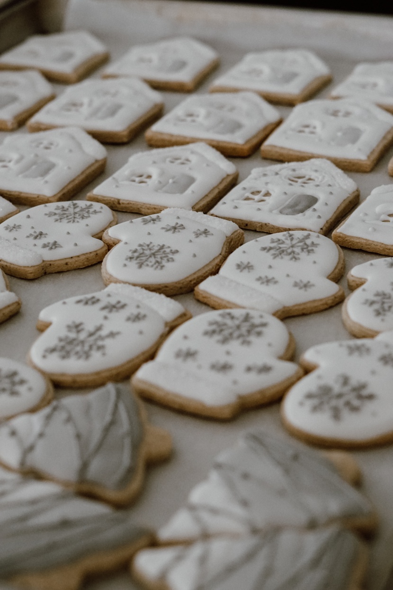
Of the tree-shaped cookie at pixel [270, 493] and the sugar cookie at pixel [221, 365], the more distant from the viewpoint is the sugar cookie.
